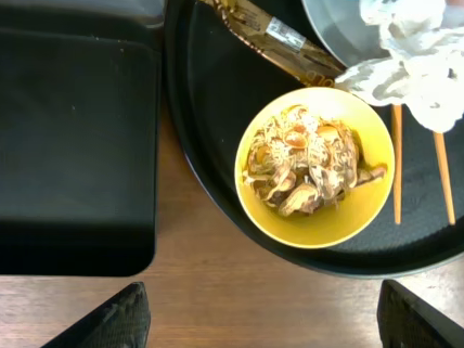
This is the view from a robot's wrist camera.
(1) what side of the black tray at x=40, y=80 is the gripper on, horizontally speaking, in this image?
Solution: right
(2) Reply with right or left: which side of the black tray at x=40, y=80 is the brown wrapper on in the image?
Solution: right
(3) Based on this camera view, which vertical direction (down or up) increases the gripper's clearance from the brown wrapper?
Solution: down
